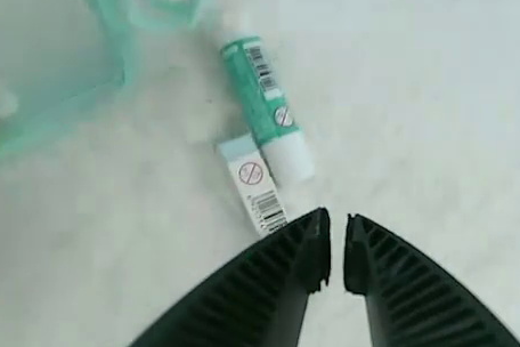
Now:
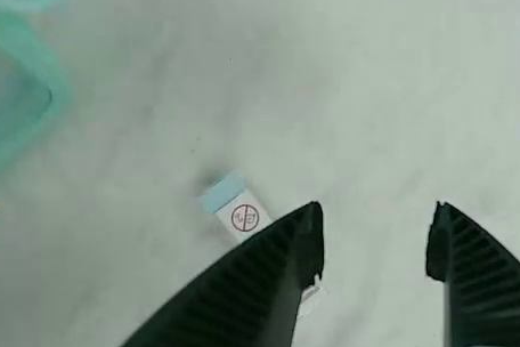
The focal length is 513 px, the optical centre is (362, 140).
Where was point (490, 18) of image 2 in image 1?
[464, 52]
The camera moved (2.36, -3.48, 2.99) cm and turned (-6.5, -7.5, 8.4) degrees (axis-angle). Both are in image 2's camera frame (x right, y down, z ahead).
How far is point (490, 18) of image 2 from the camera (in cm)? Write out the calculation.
In image 1: (464, 52)
Lens distortion: small
Without the rotation = (464, 52) rotated by (6.5, 7.5, -8.4) degrees = (520, -34)
Shift in y = -34 - 18 = -52 px
Pixels from centre = -34 - 140 = -174 px
Depth = (focal length * move down - pixels from centre * move ahead) / shift = (513 * (-3.48) - (-174) * 2.99) / (-52) = (-1785.24 - (-520.26)) / (-52) = -1264.98 / (-52) = 24.3 cm
